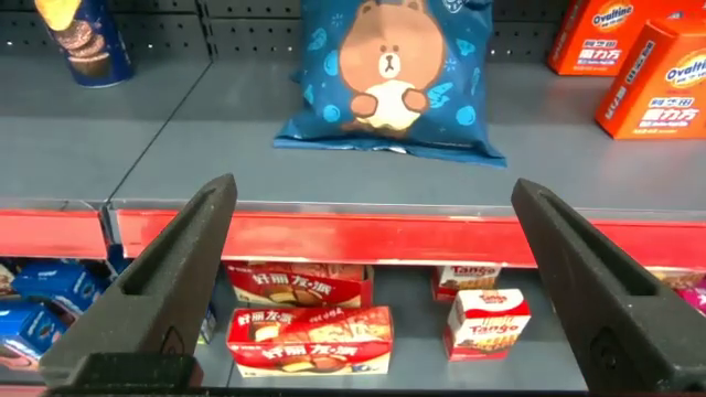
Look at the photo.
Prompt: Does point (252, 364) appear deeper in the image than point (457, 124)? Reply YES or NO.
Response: YES.

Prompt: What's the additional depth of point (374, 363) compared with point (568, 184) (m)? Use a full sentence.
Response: With point (568, 184) set to zero depth, point (374, 363) sits at 0.233 metres.

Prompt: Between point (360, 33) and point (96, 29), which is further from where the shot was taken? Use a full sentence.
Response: Between point (96, 29) and point (360, 33), the more distant from the lens is point (96, 29).

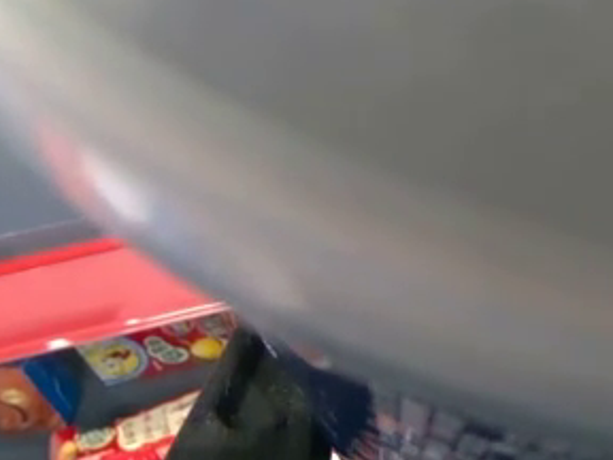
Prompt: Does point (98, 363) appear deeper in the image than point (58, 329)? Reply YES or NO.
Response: YES.

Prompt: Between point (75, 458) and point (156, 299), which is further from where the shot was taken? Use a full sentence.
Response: Between point (156, 299) and point (75, 458), the more distant from the lens is point (75, 458).

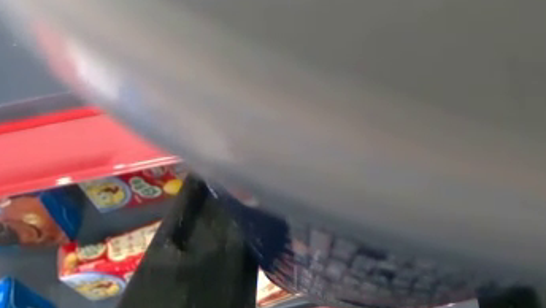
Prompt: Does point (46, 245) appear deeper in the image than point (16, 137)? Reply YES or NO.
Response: YES.

